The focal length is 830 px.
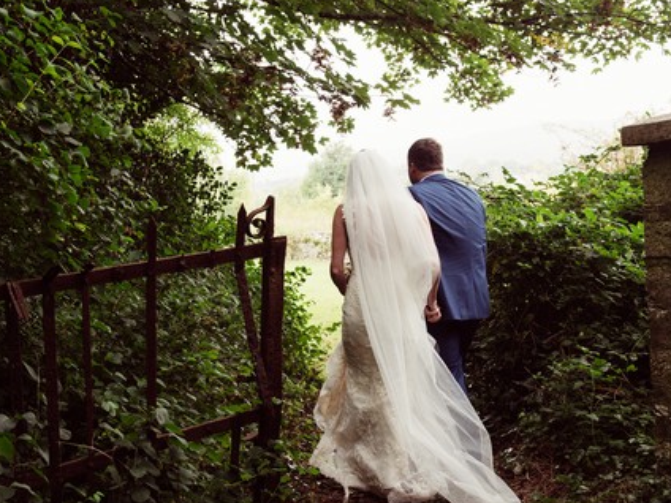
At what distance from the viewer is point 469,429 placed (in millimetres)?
5104

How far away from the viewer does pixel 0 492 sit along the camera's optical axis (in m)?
2.34

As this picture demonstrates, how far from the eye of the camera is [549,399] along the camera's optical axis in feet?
18.7

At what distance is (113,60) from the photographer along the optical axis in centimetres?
632

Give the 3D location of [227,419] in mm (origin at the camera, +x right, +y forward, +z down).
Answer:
(-432, 3311, 672)

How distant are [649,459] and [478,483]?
37.2 inches

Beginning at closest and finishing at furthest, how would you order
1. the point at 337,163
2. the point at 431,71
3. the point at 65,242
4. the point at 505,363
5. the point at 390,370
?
1. the point at 65,242
2. the point at 390,370
3. the point at 505,363
4. the point at 431,71
5. the point at 337,163

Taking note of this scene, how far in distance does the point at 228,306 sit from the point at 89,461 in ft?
11.7

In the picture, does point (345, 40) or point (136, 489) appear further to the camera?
point (345, 40)

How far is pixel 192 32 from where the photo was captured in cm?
619

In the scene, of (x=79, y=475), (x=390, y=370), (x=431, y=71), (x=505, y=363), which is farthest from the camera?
(x=431, y=71)

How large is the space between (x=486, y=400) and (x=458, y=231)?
1601 mm

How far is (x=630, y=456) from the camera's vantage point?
4.78 m

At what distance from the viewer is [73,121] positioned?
3007 millimetres

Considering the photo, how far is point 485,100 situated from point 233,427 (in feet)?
22.6

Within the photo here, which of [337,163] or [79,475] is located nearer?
[79,475]

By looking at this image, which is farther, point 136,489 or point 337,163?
point 337,163

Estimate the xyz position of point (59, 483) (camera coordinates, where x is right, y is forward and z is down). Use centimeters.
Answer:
(-90, 270, 76)

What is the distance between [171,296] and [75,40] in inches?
80.4

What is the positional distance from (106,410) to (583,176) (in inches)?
213

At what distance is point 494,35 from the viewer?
706 cm

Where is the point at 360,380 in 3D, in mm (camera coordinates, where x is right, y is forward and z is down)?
(153, 5187, 804)

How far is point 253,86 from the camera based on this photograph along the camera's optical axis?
6.72 m
